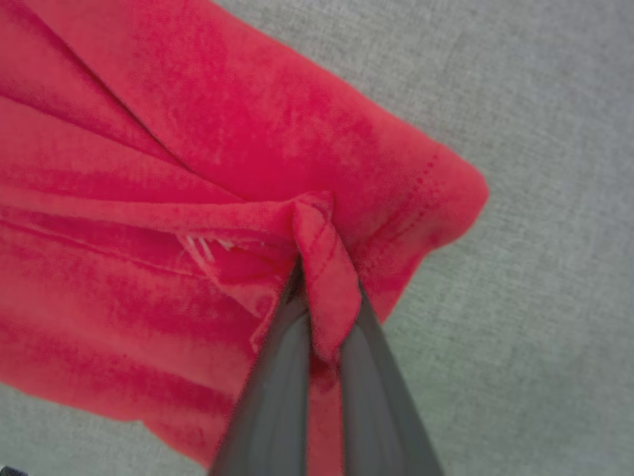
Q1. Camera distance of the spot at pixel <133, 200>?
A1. 9 cm

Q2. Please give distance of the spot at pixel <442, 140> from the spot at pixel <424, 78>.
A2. 2 cm

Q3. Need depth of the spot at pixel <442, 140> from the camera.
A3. 10 cm

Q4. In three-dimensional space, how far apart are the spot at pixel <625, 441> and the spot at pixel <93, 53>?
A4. 23 cm

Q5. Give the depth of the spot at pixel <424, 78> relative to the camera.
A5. 10 cm

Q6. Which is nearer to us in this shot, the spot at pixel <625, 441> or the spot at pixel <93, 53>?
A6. The spot at pixel <93, 53>

